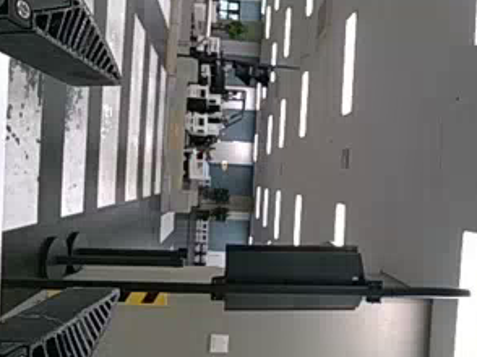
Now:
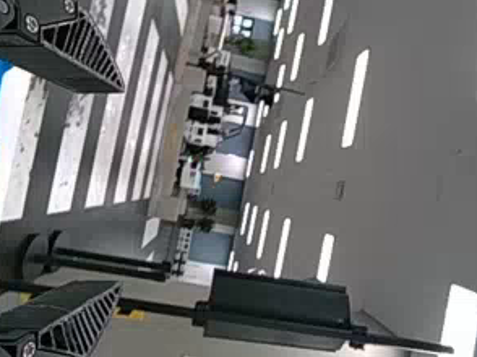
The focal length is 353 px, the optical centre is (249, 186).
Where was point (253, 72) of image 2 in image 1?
[247, 55]
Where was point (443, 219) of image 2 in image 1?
[449, 169]
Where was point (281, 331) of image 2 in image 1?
[298, 295]
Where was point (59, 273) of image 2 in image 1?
[83, 271]
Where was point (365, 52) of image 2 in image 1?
[353, 16]
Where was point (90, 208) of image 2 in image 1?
[102, 208]
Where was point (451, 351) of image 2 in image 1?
[468, 294]
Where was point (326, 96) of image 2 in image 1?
[321, 67]
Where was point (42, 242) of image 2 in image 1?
[61, 244]
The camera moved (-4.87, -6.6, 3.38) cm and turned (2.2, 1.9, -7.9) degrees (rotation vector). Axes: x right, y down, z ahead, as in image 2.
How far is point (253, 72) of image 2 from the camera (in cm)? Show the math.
In image 1: (247, 55)
Lens distortion: small
Without the rotation = (247, 55) rotated by (-2.2, -1.9, 7.9) degrees = (252, 70)
Parallax in y = 70 - 72 = -2 px, too small to triangulate
Depth by eye: about 1116.2 cm
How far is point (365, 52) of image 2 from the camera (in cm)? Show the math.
In image 1: (353, 16)
Lens distortion: small
Without the rotation = (353, 16) rotated by (-2.2, -1.9, 7.9) degrees = (360, 49)
Parallax in x = 360 - 365 = -5 px, too small to triangulate
Depth by eye: about 436.2 cm
